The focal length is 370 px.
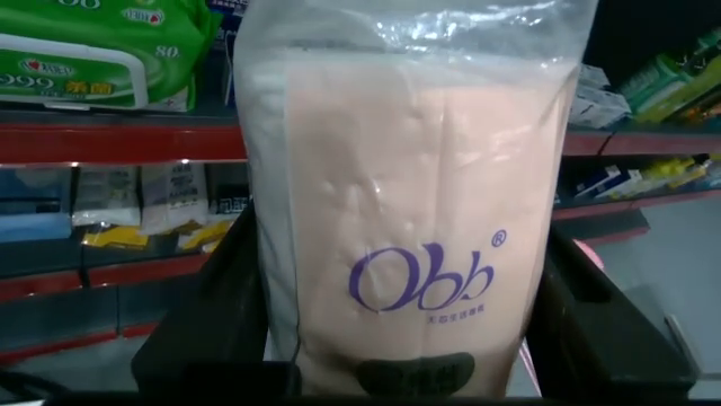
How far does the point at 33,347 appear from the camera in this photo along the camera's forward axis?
2.904 ft

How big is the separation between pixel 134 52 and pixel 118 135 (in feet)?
0.296

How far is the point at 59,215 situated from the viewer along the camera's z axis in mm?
602

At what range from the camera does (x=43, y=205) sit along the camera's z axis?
59.6cm

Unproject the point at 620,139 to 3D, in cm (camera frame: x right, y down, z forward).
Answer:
(50.0, -12.9, 68.7)

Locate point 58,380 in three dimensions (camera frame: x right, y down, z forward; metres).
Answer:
(-0.734, 0.428, 0.931)

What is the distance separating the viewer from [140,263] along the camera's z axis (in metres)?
0.657

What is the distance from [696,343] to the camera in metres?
1.831

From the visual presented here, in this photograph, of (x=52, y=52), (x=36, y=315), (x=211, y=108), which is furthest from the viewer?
(x=36, y=315)

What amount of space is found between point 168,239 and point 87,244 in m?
0.124

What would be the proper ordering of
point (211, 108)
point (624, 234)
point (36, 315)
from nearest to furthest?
point (211, 108) < point (36, 315) < point (624, 234)

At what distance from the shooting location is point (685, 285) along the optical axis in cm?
195.8

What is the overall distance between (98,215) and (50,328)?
49.4 cm

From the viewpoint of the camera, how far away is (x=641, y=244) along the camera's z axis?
6.334 feet

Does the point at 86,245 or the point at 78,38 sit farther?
the point at 86,245

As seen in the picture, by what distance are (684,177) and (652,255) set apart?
837 millimetres

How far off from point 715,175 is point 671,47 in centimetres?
119.6

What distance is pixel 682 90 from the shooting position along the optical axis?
26.75 inches

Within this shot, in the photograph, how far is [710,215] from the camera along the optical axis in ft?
7.529

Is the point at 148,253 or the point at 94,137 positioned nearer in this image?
the point at 94,137

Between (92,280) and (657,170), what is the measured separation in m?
1.478

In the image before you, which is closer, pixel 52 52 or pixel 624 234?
pixel 52 52

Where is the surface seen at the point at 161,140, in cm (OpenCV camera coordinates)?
(-17.7, -6.2, 34.2)
